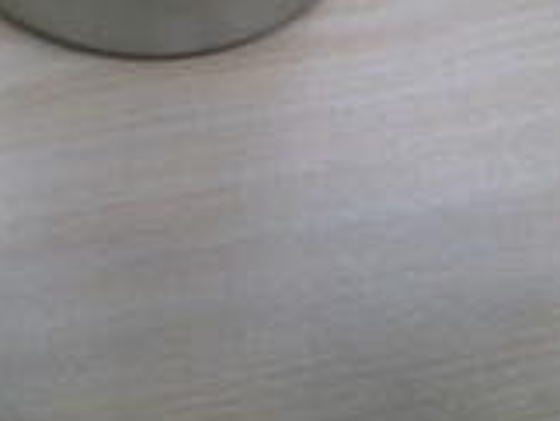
Of the two, the spot at pixel 67,318 and the spot at pixel 95,95, which one is farther back? Use a full sentence.
Between the spot at pixel 67,318 and the spot at pixel 95,95, the more distant from the lens is the spot at pixel 95,95.
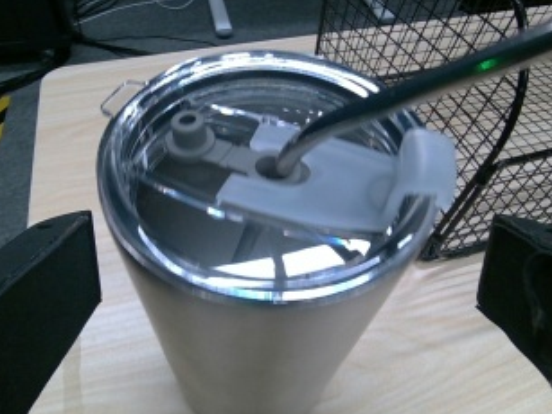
Of the two, the spot at pixel 452,299 and the spot at pixel 204,395, which one is farther back? Use a full sentence.
Between the spot at pixel 452,299 and the spot at pixel 204,395, the more distant from the lens is the spot at pixel 452,299.
